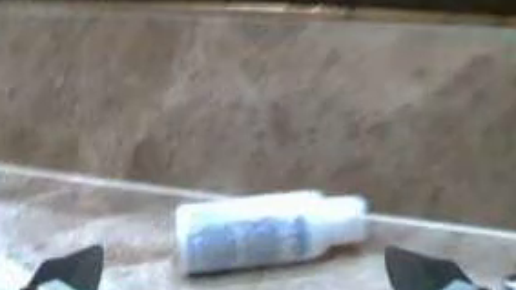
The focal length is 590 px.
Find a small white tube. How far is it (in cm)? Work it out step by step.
Location: (292, 227)
Endpoints: (177, 241), (363, 218)
Size in pixels = sqrt((363 - 177)^2 + (241 - 218)^2) = 187 px
True size: about 13.8 cm
Depth = focal length * true size / size in pixels = 590 * 13.8 / 187 = 43.5 cm
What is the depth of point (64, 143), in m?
0.564
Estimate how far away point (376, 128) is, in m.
0.472
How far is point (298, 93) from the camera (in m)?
0.486
